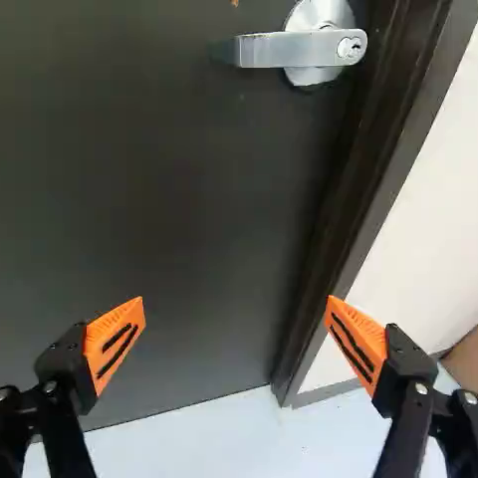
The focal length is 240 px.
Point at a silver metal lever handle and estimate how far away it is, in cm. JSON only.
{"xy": [327, 47], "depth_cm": 21.0}
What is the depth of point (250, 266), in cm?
47.4
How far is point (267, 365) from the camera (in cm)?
79.2
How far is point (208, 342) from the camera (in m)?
0.61
